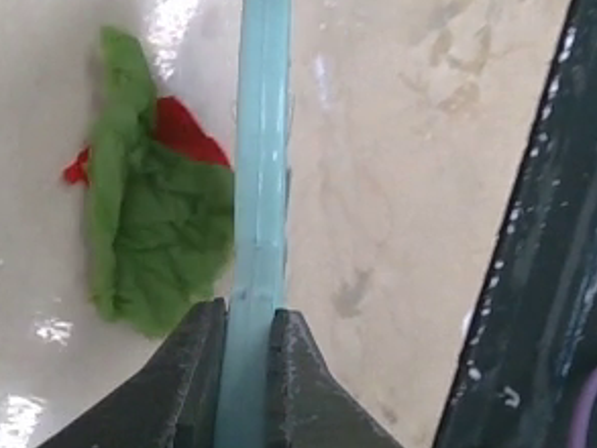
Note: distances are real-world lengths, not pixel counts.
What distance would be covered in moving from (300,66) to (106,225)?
106mm

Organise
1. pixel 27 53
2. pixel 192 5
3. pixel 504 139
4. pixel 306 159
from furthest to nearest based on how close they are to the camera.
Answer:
1. pixel 504 139
2. pixel 306 159
3. pixel 192 5
4. pixel 27 53

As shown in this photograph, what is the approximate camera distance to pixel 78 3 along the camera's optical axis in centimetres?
28.0

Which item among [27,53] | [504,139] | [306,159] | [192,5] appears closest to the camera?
[27,53]

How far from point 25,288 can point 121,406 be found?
0.659ft

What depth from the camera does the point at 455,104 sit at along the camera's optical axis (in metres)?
0.37

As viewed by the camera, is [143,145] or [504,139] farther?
[504,139]

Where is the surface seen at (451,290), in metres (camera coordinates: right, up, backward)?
(0.072, -0.031, -0.377)

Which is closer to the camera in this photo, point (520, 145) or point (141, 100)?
point (141, 100)

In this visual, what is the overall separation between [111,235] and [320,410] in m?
0.20

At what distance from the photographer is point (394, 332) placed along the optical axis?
36.3cm

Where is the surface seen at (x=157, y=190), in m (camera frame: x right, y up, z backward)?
(-0.050, 0.012, -0.284)

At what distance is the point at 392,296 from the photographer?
1.182 ft

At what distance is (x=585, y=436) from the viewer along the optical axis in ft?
1.33

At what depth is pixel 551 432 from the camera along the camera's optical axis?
40.6 centimetres

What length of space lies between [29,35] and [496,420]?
27.7cm

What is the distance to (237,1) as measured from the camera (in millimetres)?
310

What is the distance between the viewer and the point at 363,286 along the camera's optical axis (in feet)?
1.16

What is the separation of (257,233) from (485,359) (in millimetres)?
258

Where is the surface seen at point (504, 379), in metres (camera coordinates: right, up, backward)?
(0.101, -0.076, -0.393)

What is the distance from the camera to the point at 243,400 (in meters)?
0.12

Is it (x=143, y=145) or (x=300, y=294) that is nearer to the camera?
(x=143, y=145)

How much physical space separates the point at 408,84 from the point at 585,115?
110 millimetres
